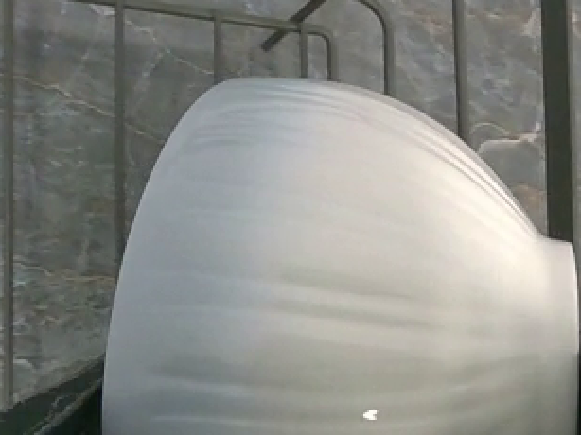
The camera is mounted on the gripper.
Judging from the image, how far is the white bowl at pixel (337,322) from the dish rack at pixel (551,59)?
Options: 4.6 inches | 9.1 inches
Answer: 4.6 inches
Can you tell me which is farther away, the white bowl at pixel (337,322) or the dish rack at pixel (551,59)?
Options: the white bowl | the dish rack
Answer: the dish rack
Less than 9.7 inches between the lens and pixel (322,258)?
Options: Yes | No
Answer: Yes
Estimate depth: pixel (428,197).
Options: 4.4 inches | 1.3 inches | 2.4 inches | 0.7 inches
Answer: 4.4 inches
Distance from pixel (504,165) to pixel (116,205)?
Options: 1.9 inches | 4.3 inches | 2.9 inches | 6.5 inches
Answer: 6.5 inches
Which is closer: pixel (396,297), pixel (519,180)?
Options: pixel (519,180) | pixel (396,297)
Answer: pixel (396,297)
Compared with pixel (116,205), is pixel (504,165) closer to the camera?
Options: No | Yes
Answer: No
